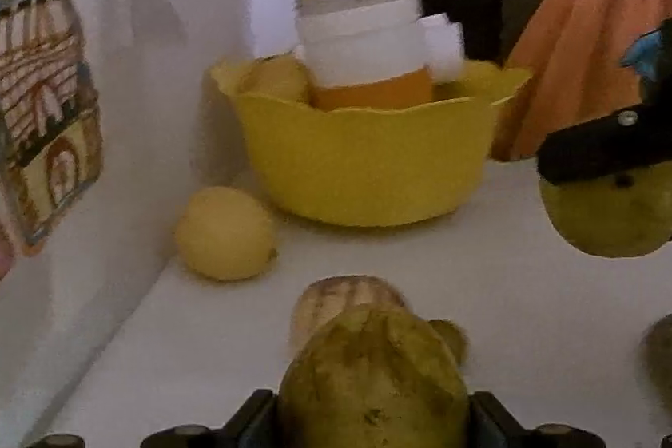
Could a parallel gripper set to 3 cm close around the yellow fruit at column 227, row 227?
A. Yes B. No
B
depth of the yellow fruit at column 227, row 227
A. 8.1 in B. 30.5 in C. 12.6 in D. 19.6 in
C
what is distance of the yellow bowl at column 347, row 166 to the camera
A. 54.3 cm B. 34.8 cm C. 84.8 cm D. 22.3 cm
B
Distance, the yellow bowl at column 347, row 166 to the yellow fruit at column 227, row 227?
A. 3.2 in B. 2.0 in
A
